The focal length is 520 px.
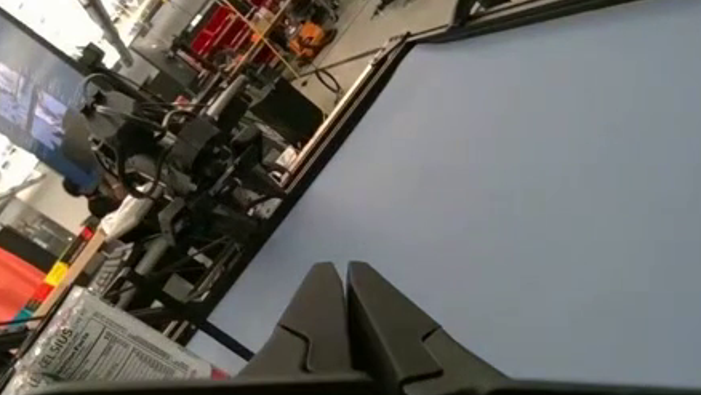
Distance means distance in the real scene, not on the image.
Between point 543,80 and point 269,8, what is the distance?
159.86 inches

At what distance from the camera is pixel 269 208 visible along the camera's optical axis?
2.589 ft

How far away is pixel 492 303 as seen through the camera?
313 millimetres

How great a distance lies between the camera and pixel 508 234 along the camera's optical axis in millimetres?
342

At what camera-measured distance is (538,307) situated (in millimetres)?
283

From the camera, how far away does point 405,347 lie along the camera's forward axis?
6.8cm

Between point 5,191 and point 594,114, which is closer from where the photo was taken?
point 594,114

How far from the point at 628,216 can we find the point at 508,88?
0.720 feet

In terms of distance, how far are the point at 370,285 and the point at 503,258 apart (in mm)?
258

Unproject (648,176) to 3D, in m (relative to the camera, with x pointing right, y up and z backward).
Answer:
(0.155, 0.011, -0.285)

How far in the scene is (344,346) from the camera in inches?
2.74

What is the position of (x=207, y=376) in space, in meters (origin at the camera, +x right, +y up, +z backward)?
(-0.097, -0.122, -0.340)

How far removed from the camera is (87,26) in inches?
145.51

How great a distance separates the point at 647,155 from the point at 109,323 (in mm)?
325

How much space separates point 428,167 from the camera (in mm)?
494

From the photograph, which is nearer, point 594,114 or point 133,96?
point 594,114

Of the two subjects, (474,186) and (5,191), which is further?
(5,191)

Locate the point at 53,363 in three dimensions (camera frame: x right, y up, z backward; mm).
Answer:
(-172, -97, -281)

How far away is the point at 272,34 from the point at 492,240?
4112 mm

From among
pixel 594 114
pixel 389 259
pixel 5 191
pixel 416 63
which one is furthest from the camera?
pixel 5 191

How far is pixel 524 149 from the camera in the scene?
0.390m

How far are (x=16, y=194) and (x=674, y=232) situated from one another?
4235mm

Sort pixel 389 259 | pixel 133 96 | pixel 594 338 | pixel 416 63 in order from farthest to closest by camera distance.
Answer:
pixel 416 63
pixel 133 96
pixel 389 259
pixel 594 338
